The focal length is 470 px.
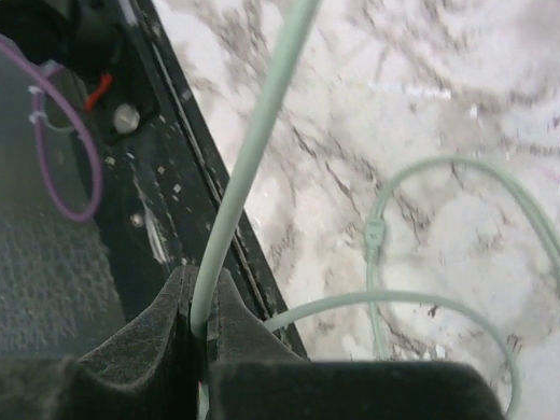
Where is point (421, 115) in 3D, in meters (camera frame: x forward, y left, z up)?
(0.338, -0.096, 0.065)

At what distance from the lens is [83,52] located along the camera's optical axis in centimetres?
42.0

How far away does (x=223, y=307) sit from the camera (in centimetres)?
10.3

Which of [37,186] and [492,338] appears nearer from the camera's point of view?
[492,338]

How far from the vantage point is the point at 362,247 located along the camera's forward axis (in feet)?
1.12

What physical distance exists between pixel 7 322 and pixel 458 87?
1.605ft

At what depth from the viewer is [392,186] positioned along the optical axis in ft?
1.11

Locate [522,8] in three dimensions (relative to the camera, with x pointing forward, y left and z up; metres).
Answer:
(0.323, -0.156, 0.131)

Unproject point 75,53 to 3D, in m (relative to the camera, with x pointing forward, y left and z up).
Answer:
(0.412, 0.189, 0.145)

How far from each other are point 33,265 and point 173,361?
47.0cm

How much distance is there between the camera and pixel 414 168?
33.4 centimetres

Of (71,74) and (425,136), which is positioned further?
(71,74)

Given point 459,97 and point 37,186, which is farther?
point 37,186

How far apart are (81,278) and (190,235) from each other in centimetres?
13.2

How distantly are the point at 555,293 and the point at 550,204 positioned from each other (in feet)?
0.17

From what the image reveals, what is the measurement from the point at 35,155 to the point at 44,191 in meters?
0.05

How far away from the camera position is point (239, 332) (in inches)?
3.51

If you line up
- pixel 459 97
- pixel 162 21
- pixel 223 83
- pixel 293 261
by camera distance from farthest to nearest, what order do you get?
1. pixel 162 21
2. pixel 223 83
3. pixel 293 261
4. pixel 459 97

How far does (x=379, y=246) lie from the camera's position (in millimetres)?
335

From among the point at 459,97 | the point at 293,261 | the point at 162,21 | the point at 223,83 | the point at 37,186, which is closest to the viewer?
the point at 459,97

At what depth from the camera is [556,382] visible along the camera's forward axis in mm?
285

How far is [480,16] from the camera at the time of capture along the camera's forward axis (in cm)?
33.3

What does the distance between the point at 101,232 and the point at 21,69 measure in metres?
0.25
